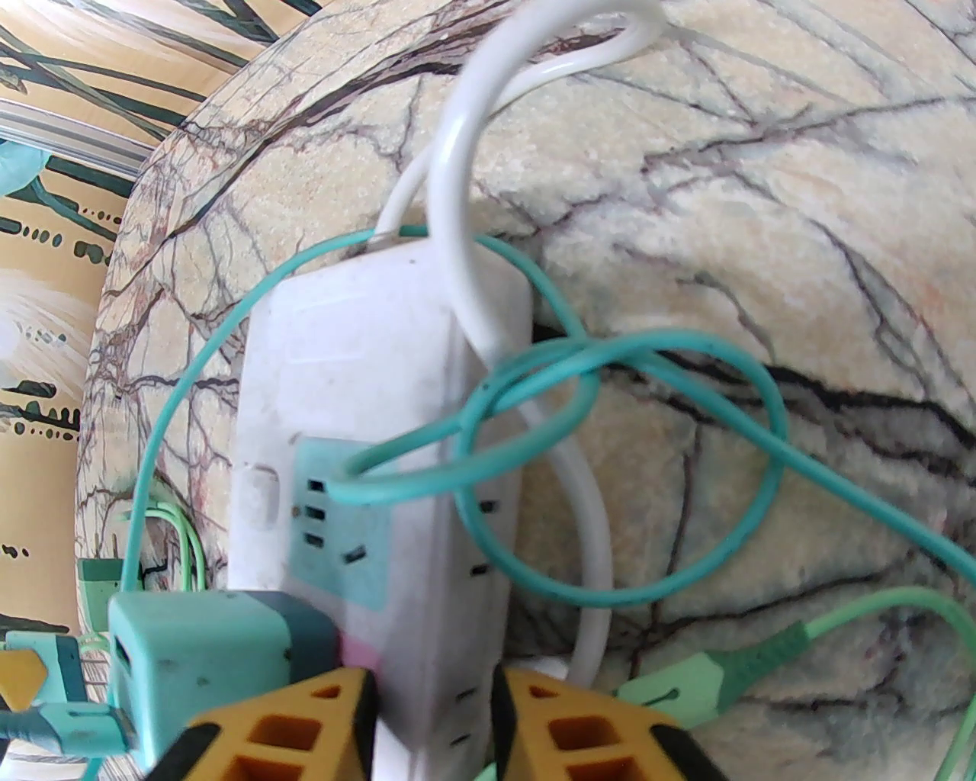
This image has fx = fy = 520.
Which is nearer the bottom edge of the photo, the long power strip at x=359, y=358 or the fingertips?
The fingertips are nearer the bottom of the photo than the long power strip at x=359, y=358.
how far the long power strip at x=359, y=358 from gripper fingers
Distance from the fingertips to the long power strip at x=359, y=358: 62 mm.
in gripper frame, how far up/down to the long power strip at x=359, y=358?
Move 43 mm up.
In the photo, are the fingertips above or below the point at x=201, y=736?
The fingertips appear above the point at x=201, y=736 in the photo.
